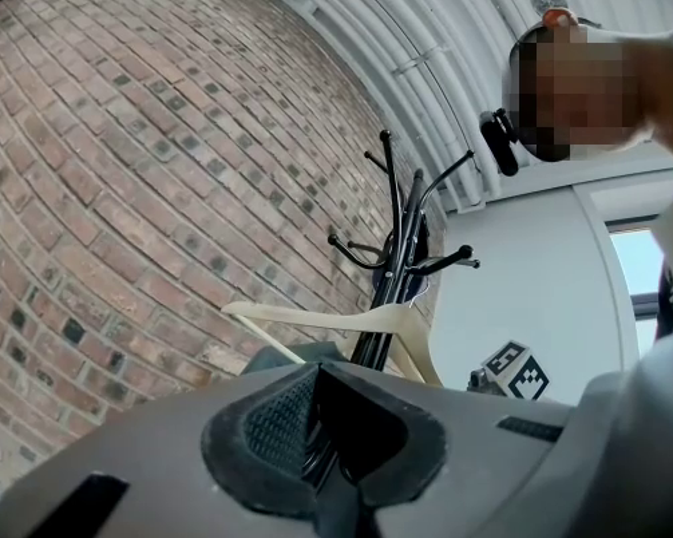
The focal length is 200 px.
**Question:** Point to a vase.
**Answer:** not in this picture

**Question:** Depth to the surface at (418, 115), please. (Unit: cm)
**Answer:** around 100.6 cm

